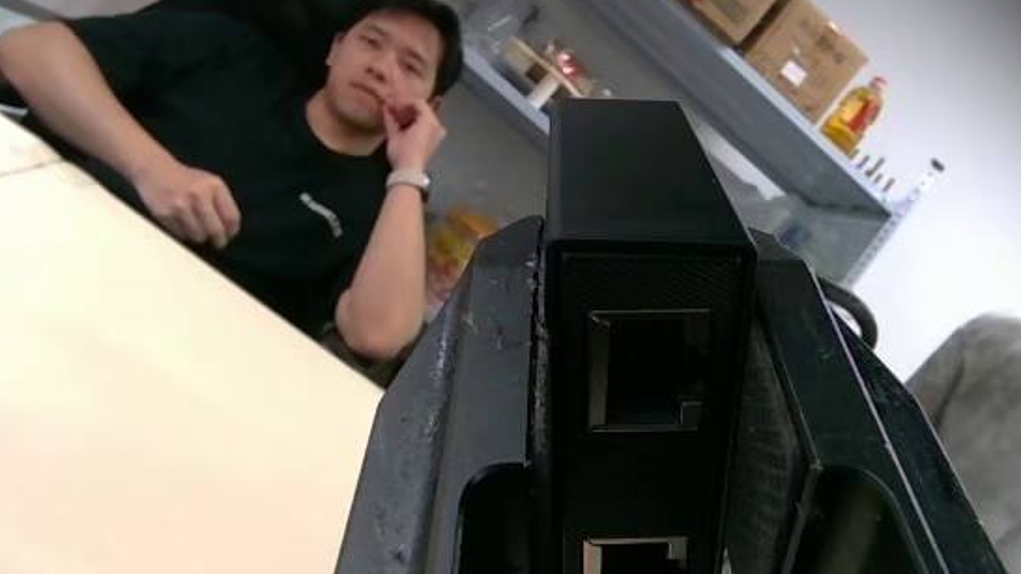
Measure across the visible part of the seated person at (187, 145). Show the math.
Real span ≈ 45.9 cm
Edge pixels: (50, 127), (429, 179)
Span in pixels = √((429 − 50)² + (179 − 127)²) = 383 px
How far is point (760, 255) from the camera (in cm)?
8.2
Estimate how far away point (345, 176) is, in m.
1.133
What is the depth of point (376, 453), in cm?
6.4
